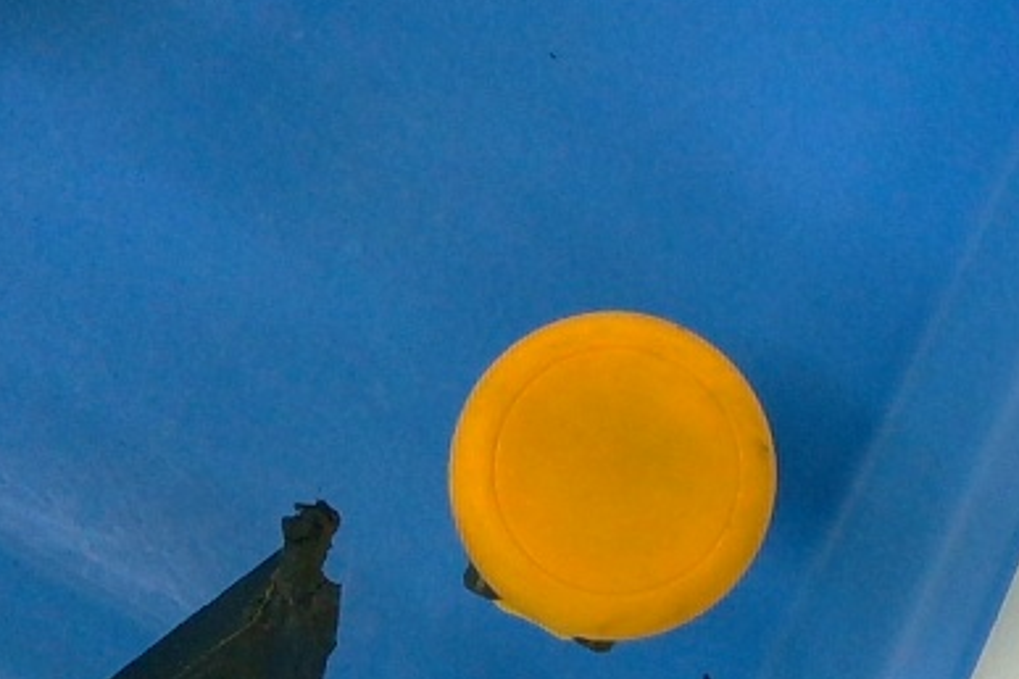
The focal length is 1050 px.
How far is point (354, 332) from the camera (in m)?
0.19
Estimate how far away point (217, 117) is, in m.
0.20
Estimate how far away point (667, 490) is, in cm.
12.0
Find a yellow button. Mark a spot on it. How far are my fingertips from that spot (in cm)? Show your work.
Where the fingertips would meet: at (762, 579), depth ≈ 10.1 cm
Yellow button: at (612, 472), depth ≈ 12.0 cm
Ahead = object depth - fingertip depth = 12.0 - 10.1 = 1.9 cm
Right of the fingertips ≈ -1.5 cm
Down from the fingertips ≈ -0.8 cm
Distance = √(ahead² + right² + down²) = √(1.9² + (-1.5)² + (-0.8)²) = 2.5 cm
